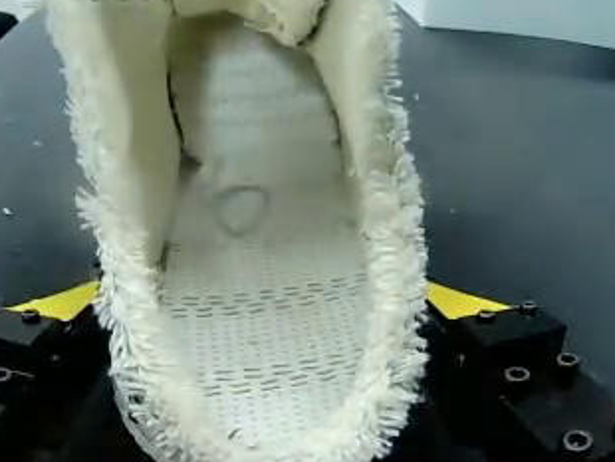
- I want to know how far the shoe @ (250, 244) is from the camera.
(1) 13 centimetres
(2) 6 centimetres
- 1
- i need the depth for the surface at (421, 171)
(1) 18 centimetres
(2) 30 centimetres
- 1
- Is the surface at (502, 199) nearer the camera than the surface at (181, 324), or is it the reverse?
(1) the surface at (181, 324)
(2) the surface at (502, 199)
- 1
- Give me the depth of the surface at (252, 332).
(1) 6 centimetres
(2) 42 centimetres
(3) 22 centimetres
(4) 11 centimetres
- 4
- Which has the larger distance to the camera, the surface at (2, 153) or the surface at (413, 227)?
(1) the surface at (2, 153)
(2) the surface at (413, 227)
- 1
